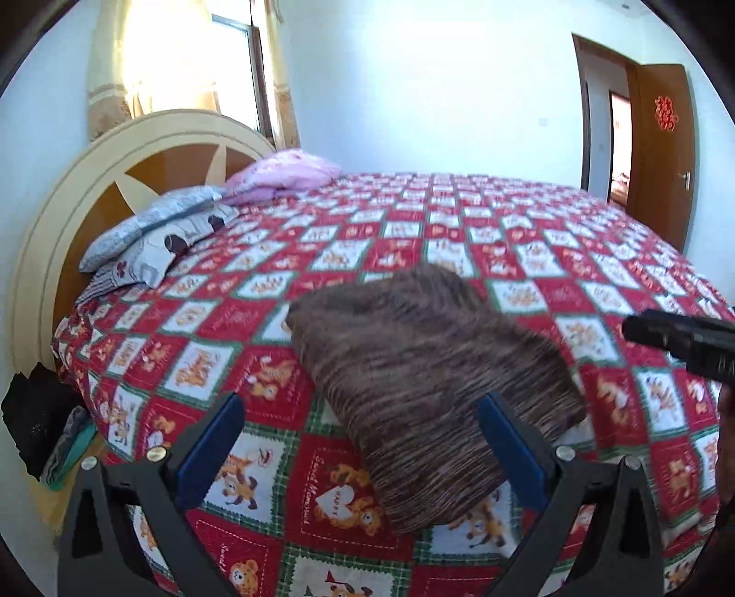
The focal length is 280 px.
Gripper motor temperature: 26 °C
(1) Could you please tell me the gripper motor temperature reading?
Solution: The gripper motor temperature is 26 °C.
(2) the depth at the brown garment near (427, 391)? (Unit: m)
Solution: 0.193 metres.
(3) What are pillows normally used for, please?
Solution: Resting the head while sleeping
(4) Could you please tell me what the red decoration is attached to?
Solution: The open brown door
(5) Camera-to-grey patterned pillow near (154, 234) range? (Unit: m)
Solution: 0.562 metres.
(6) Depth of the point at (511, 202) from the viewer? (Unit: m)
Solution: 0.778 metres.
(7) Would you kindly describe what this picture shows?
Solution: A bedroom with a large bed covered in a red, white and green checked teddy bear print, a piece of brown fabric lying on it, pillows by the headboard, and robot grippers in the foreground.
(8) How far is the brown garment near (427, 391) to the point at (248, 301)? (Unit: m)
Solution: 0.298 metres.
